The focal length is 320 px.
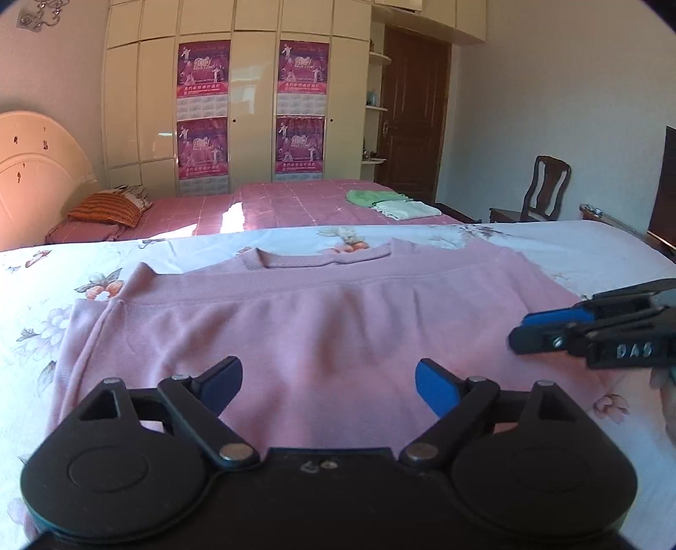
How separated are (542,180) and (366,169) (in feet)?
5.319

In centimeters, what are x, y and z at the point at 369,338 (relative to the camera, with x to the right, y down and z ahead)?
(3.0, 3.8, 24.0)

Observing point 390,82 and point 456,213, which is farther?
point 456,213

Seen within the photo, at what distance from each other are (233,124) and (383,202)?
1.377 meters

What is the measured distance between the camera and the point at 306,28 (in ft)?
5.805

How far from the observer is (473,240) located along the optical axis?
17.10 inches

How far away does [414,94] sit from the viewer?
107.30 inches

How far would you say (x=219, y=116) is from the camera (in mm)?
1958

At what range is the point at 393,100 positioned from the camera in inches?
106.46

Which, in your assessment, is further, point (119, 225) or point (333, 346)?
point (119, 225)

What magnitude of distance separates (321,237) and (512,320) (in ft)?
0.845

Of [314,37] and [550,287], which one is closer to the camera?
[550,287]

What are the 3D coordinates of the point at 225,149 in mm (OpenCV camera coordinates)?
(-780, -1035, 2101)

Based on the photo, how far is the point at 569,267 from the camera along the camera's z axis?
39.9 cm

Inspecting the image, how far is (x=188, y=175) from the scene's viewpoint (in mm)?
2095

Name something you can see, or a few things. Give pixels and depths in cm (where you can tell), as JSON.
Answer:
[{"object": "floral bed", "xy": [34, 296]}, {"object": "pink sweater", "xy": [338, 322], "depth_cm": 25.0}]

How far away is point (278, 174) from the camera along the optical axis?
2.329 m

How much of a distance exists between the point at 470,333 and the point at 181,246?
0.345 metres
